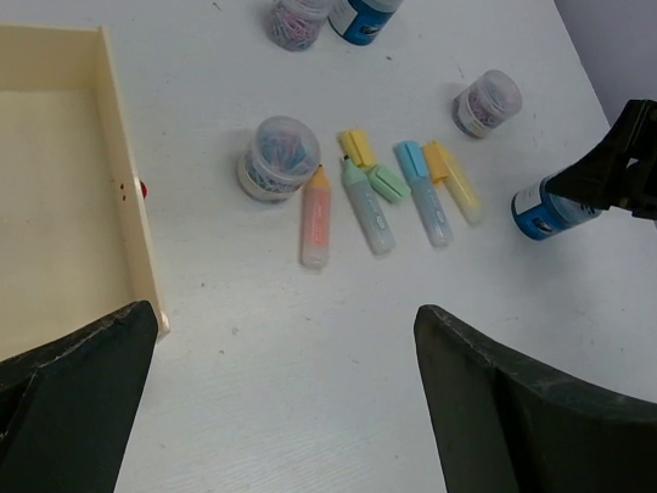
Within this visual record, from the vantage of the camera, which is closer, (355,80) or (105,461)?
(105,461)

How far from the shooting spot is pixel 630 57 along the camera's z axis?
767 mm

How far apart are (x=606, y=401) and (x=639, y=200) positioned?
1.448 feet

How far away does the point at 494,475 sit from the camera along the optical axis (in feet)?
0.291

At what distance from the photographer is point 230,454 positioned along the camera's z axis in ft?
1.135

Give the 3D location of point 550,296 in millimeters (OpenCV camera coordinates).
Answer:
(254, 58, 560)

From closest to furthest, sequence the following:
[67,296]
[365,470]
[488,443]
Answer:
[488,443] → [67,296] → [365,470]

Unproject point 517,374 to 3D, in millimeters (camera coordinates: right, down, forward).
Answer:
(35, 23, 89)

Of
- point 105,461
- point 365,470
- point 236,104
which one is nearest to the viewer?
point 105,461

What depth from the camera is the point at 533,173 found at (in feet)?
2.039

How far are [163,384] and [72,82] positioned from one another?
250 mm

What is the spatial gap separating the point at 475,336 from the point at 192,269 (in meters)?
0.303

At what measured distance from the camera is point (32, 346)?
12.16 inches

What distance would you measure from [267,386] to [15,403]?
1.020ft

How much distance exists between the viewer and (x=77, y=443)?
98 mm

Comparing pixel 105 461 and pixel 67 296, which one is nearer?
pixel 105 461

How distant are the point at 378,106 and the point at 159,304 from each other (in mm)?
351

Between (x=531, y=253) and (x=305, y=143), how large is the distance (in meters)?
0.315

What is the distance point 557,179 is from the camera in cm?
51.3

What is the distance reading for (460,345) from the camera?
0.357 feet

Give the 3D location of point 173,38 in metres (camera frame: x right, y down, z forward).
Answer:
(-0.146, -0.195, 0.444)

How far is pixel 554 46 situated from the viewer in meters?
0.749

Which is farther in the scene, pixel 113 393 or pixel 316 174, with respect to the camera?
pixel 316 174
